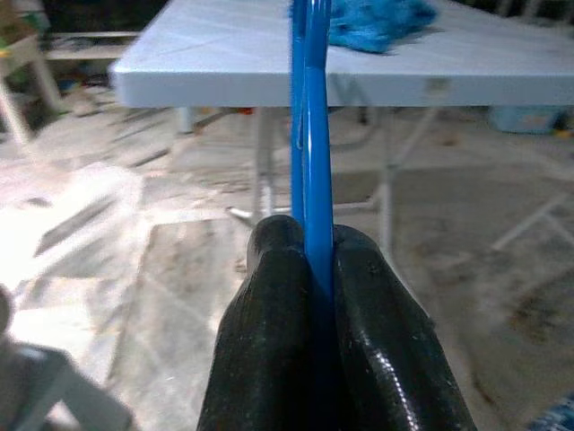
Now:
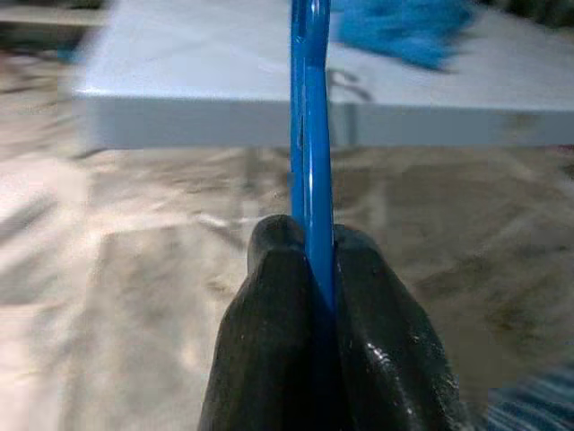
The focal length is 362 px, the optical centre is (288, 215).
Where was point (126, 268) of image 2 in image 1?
[168, 252]
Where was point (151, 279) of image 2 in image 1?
[188, 261]
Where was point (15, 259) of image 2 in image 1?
[82, 243]
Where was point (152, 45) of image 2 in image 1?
[169, 48]
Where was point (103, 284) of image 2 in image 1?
[149, 263]
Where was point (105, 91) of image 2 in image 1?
[131, 71]
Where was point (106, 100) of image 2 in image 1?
[131, 76]
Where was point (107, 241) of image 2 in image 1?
[154, 231]
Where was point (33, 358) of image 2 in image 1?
[92, 317]
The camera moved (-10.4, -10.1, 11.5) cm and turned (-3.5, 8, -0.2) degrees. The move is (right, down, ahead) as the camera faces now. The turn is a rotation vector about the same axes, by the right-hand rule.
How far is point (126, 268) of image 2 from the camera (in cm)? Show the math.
Match in image 1: (168, 252)
Lens distortion: small
Without the rotation = (168, 252) rotated by (3.5, -8, 0.2) degrees = (109, 231)
Parallax in y = 231 - 268 = -37 px
Pixels from centre = 231 - 215 = 16 px
Depth = (focal length * move down - pixels from centre * move ahead) / parallax = (362 * (-10.1) - 16 * 11.5) / (-37) = (-3656.2 - 184) / (-37) = -3840.2 / (-37) = 103.8 cm
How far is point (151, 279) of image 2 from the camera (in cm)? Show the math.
Match in image 1: (188, 261)
Lens distortion: small
Without the rotation = (188, 261) rotated by (3.5, -8, 0.2) degrees = (132, 240)
Parallax in y = 240 - 279 = -39 px
Pixels from centre = 240 - 215 = 25 px
Depth = (focal length * move down - pixels from centre * move ahead) / parallax = (362 * (-10.1) - 25 * 11.5) / (-39) = (-3656.2 - 287.5) / (-39) = -3943.7 / (-39) = 101.1 cm
